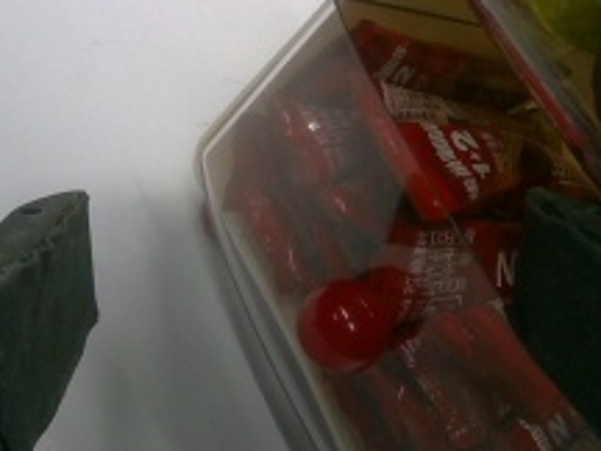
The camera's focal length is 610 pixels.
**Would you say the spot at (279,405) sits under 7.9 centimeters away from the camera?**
no

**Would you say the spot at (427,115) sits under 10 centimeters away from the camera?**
no

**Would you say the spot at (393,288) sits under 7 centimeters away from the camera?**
no

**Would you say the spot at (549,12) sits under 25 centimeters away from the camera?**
yes

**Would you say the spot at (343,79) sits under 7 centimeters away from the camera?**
no

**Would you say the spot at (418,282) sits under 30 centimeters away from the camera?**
yes

